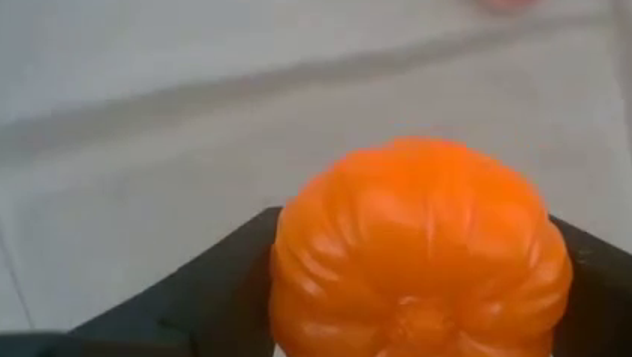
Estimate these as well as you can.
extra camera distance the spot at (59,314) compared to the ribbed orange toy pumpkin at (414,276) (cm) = 9.8
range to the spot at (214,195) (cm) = 17.3
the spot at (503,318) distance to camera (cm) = 7.7
